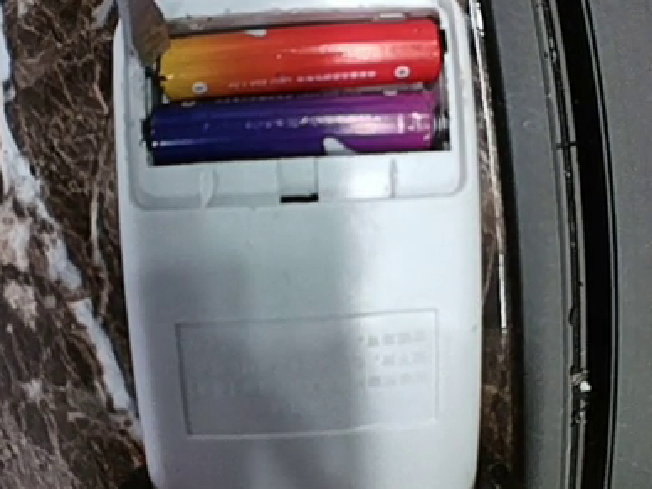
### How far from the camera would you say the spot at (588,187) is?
Around 0.093 m

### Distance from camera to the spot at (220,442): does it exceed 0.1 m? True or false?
False

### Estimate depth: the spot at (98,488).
Around 0.114 m

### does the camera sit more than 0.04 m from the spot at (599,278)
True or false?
True

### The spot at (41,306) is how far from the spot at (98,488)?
Around 0.042 m

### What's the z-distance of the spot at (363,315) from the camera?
Around 0.081 m

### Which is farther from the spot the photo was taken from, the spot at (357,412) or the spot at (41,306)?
The spot at (41,306)

